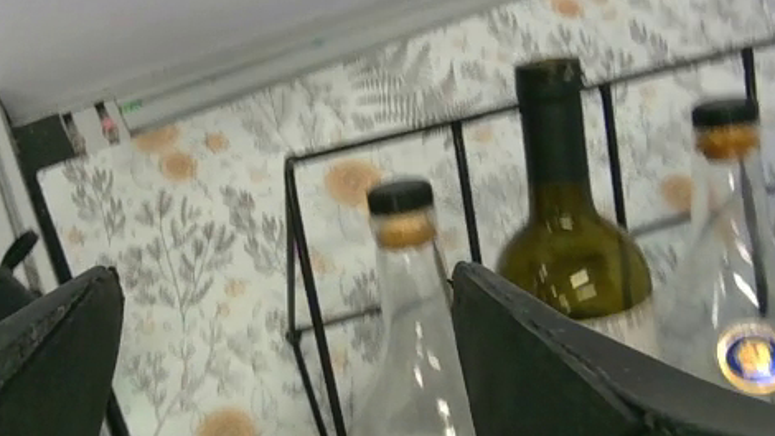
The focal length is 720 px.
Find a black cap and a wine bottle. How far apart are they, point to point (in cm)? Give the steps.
Black cap: pixel (401, 194), depth ≈ 30.4 cm
Wine bottle: pixel (571, 258), depth ≈ 33.3 cm
Gap across the image ≈ 9.0 cm
Depth gap = 33.3 - 30.4 = 2.9 cm
Total distance = √(gap across the image² + depth gap²) = √(9.0² + 2.9²) = 9.5 cm
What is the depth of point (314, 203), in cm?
56.0
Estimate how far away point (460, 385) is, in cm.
32.7
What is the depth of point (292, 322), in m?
0.491
